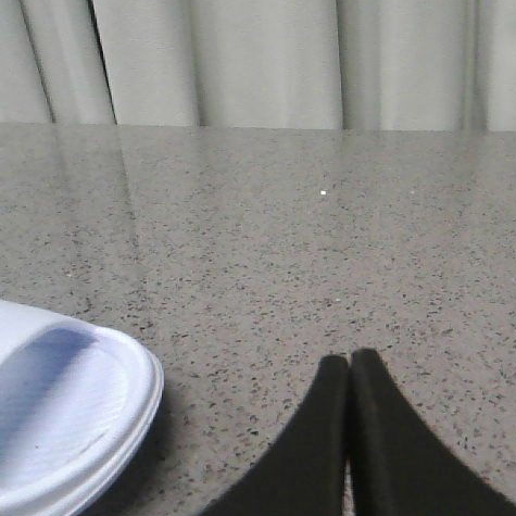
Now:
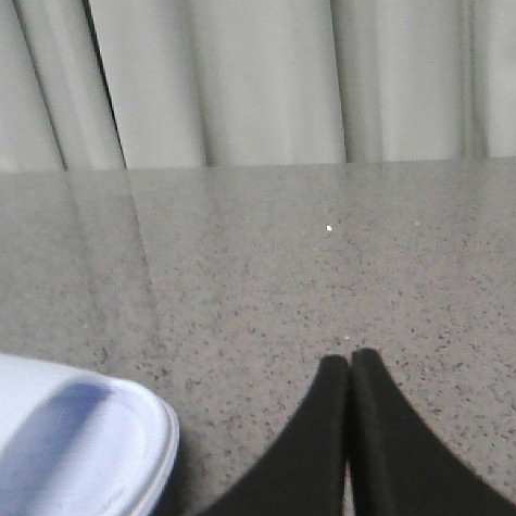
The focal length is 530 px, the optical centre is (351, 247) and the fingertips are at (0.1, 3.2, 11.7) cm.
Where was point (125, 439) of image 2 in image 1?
[108, 387]
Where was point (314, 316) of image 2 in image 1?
[305, 277]
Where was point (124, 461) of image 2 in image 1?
[106, 406]
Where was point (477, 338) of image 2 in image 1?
[469, 306]
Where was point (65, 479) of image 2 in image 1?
[44, 422]
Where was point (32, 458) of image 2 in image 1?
[10, 401]
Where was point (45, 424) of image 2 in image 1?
[25, 367]
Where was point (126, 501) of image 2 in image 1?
[106, 445]
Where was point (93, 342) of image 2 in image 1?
[77, 291]
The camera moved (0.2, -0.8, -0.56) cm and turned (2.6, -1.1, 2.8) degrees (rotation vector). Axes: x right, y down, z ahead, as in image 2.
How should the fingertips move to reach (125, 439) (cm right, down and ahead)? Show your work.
Match in image 1: (108, 387)
Lens distortion: small
Corrected for the turn = (108, 387) rotated by (-2.6, 1.1, -2.8) degrees = (125, 423)
Disparity in y = 423 − 439 = -16 px
Pixels from centre = 423 − 247 = 176 px
Depth = (focal length × move down − pixels from centre × move ahead) ÷ disparity = (530 × (-0.8) − 176 × (-0.56)) ÷ (-16) = (-424 − (-98.56)) ÷ (-16) = -325.44 ÷ (-16) = 20.3 cm
Right of the camera = (x − centre x) × depth ÷ focal length = (125 − 351) × 20.3 ÷ 530 = -8.7 cm
Down from the camera = (y − centre y) × depth ÷ focal length = (439 − 247) × 20.3 ÷ 530 = 7.4 cm
From the fingertips = (right, down, depth) − fingertips = (-8.7, 7.4, 20.3) − (0.1, 3.2, 11.7) = (-8.8, 4.2, 8.6) cm
Between the fingers? no
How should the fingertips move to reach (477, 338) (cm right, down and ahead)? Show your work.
Match in image 1: (469, 306)
Lens distortion: small
Corrected for the turn = (469, 306) rotated by (-2.6, 1.1, -2.8) degrees = (484, 325)
Disparity in y = 325 − 338 = -13 px
Pixels from centre = 325 − 247 = 78 px
Depth = (focal length × move down − pixels from centre × move ahead) ÷ disparity = (530 × (-0.8) − 78 × (-0.56)) ÷ (-13) = (-424 − (-43.68)) ÷ (-13) = -380.32 ÷ (-13) = 29.3 cm
Right of the camera = (x − centre x) × depth ÷ focal length = (477 − 351) × 29.3 ÷ 530 = 7.0 cm
Down from the camera = (y − centre y) × depth ÷ focal length = (338 − 247) × 29.3 ÷ 530 = 5.0 cm
From the fingertips = (right, down, depth) − fingertips = (7.0, 5.0, 29.3) − (0.1, 3.2, 11.7) = (6.9, 1.8, 17.6) cm
Between the fingers? no
